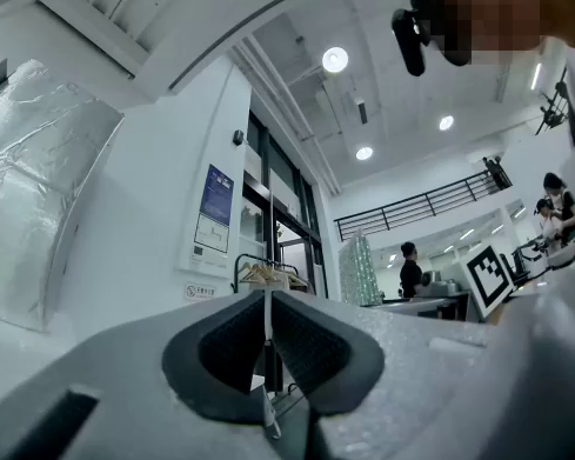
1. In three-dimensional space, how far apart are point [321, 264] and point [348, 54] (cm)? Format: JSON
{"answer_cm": 500}
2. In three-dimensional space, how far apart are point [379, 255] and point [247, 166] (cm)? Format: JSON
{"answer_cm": 546}
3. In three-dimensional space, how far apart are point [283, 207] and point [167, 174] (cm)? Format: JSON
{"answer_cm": 228}
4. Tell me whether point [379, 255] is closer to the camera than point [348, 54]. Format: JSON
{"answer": false}
